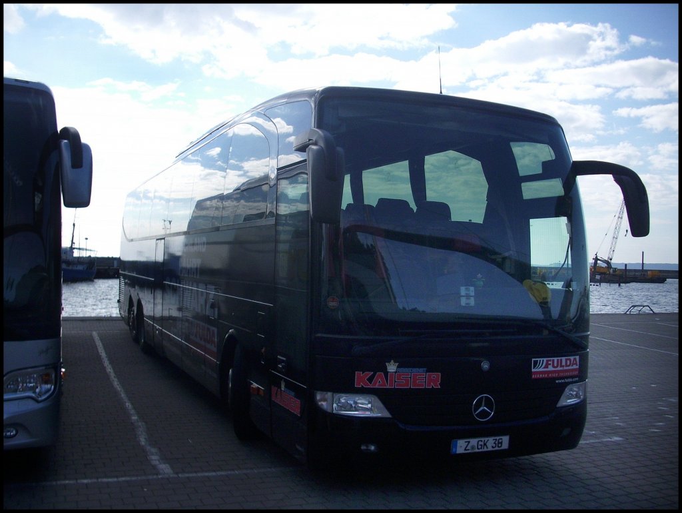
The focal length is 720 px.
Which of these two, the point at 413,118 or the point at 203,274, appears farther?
the point at 203,274

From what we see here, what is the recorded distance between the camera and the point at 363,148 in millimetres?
5711

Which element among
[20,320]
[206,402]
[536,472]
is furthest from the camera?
[206,402]

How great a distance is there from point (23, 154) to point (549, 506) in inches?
195

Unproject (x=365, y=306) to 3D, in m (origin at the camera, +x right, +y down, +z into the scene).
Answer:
(0.18, 0.38, 5.44)

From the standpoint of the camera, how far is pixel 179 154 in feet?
38.7

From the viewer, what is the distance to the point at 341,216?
218 inches

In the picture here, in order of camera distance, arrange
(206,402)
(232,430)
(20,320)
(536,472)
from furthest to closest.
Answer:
(206,402), (232,430), (536,472), (20,320)

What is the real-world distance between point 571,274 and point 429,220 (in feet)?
4.55

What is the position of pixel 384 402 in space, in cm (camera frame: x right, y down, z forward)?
(33, 110, 543)

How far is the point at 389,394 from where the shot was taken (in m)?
5.43

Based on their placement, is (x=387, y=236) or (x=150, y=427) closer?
(x=387, y=236)

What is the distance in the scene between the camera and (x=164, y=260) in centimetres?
1136

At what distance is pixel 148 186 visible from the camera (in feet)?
45.3

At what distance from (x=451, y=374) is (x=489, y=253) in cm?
102

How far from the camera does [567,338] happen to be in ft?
19.7

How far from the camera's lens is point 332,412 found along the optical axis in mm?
5387

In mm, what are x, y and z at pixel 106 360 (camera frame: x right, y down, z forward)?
(-4326, 1914, 13266)

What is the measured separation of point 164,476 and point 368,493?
1.75m

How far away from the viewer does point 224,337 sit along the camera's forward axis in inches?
305

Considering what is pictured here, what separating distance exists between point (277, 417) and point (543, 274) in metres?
2.56

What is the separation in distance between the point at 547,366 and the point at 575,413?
56 cm

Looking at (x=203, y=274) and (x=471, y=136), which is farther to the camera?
(x=203, y=274)
